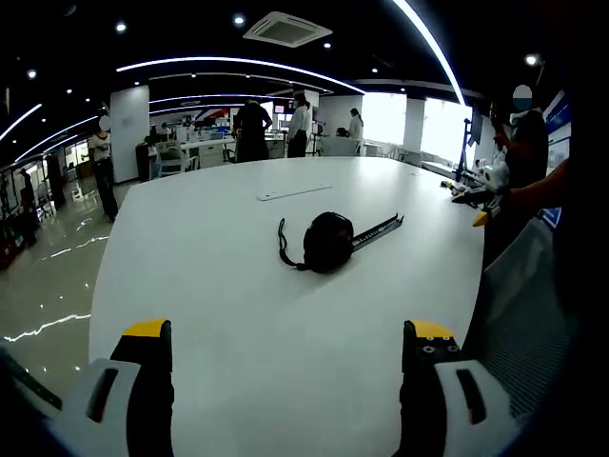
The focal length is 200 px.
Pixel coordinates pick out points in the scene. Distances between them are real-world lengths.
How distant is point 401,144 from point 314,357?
6.20 meters

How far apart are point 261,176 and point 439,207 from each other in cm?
75.1

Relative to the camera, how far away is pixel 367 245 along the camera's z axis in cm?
38.7

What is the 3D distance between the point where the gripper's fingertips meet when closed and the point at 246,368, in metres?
0.11

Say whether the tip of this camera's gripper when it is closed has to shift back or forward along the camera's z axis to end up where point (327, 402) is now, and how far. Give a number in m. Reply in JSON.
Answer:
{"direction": "forward", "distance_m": 0.023}

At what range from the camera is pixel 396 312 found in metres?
0.24

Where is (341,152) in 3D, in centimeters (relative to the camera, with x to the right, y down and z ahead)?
(44.9, -78.6, 186.3)

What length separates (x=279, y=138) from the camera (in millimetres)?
3447

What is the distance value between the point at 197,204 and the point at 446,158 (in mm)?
5611

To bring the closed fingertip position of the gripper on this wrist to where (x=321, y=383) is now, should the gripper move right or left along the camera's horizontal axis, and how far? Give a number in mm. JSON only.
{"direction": "right", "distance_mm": 22}

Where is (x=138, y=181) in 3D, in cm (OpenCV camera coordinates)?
(-394.0, -125.8, 377.7)

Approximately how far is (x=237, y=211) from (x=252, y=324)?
13.00 inches

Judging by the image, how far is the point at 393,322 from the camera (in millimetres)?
224

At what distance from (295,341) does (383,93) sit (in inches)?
271.89

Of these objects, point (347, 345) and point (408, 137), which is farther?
point (408, 137)

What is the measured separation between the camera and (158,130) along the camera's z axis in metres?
4.55

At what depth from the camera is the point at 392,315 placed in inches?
9.21

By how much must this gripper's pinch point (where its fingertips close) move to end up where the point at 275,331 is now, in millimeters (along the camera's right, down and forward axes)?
(-28, 58, 98)

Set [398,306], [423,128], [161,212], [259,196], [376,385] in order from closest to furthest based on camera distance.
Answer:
1. [376,385]
2. [398,306]
3. [161,212]
4. [259,196]
5. [423,128]

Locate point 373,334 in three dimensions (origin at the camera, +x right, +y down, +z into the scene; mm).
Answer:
(95, 126, 210)

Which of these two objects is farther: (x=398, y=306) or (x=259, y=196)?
(x=259, y=196)

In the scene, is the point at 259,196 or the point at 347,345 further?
the point at 259,196

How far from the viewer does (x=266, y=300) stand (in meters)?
0.26

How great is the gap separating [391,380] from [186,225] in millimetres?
479

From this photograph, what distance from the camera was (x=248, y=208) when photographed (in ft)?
1.70

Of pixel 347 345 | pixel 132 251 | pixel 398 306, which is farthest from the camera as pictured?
pixel 132 251

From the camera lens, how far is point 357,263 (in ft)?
1.10
